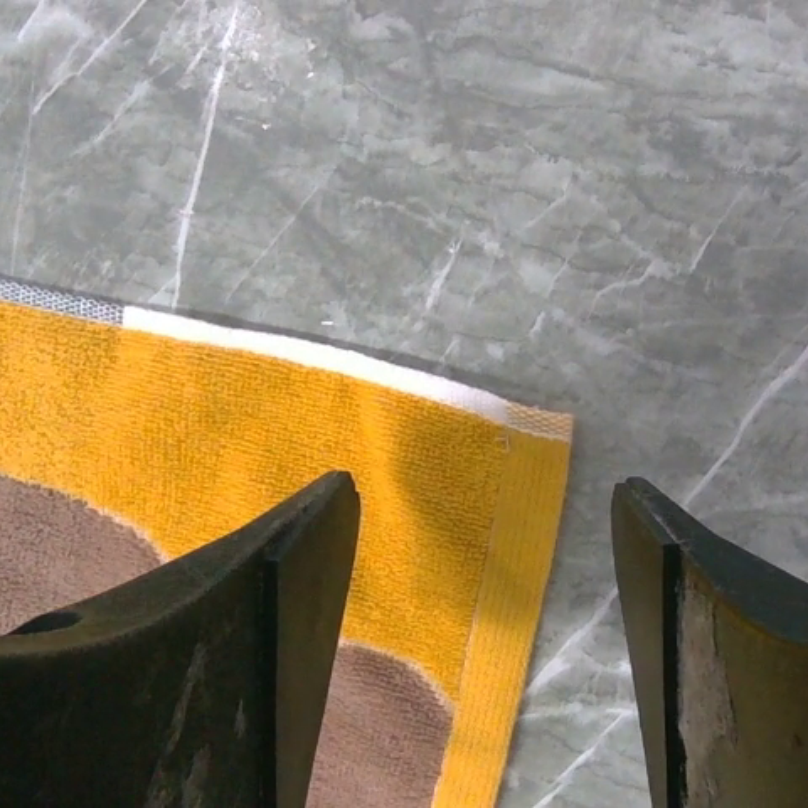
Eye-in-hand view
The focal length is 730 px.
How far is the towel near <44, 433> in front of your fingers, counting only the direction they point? 2.9 centimetres
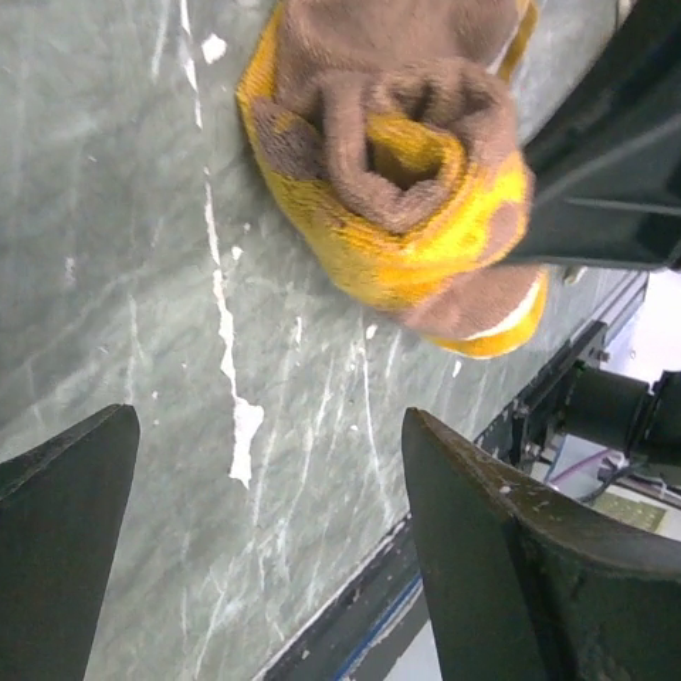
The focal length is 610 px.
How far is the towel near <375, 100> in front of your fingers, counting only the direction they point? 7.6 centimetres
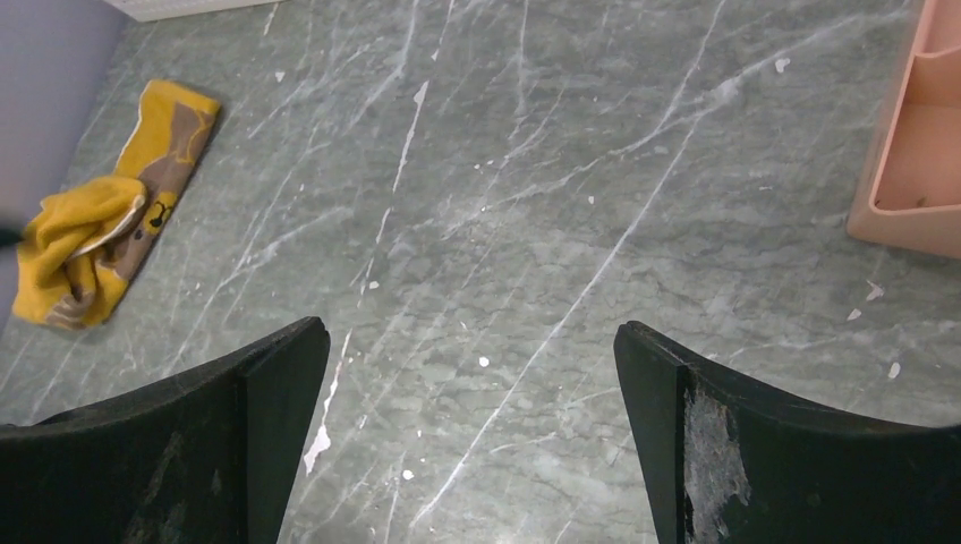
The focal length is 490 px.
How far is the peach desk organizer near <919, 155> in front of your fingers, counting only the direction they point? 13.3 centimetres
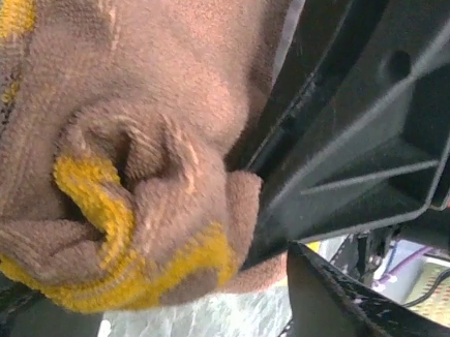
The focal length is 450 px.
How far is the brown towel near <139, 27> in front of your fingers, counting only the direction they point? 2.1 centimetres
